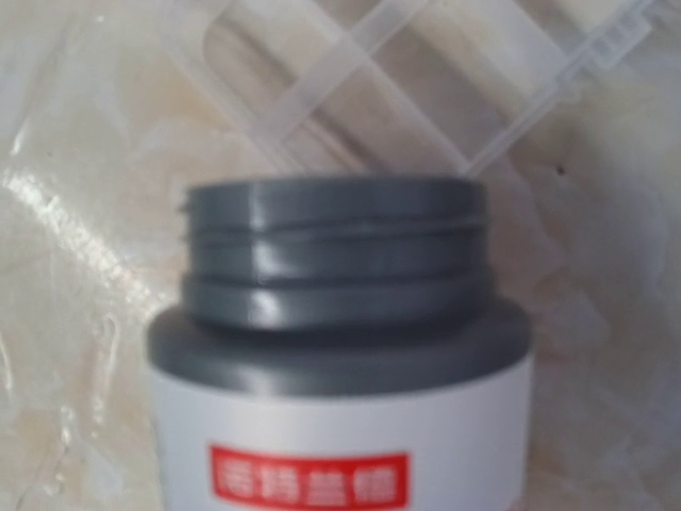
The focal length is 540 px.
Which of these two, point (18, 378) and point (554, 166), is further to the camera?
point (18, 378)

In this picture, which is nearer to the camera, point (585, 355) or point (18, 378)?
point (585, 355)

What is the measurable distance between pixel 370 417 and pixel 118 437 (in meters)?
0.088

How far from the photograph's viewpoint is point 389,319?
7.8 cm

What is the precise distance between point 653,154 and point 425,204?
5.9 centimetres

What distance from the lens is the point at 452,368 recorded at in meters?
0.075

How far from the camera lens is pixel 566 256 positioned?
108mm

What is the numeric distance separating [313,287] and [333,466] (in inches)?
1.00

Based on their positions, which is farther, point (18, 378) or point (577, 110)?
point (18, 378)

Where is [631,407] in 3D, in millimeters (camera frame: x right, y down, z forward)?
(66, 34, 109)

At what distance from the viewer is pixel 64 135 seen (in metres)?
0.123

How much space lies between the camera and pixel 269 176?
0.115m

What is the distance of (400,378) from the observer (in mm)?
72

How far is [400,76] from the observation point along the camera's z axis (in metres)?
0.109

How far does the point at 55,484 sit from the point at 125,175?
0.297 feet

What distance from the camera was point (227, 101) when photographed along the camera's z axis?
0.378ft

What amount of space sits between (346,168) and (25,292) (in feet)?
0.294

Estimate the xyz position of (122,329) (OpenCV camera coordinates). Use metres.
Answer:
(-0.052, 0.018, 0.126)

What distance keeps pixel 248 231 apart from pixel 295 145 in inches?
1.57

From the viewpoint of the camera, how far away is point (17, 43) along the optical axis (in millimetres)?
122

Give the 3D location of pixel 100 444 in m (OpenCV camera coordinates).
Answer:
(-0.062, 0.050, 0.132)
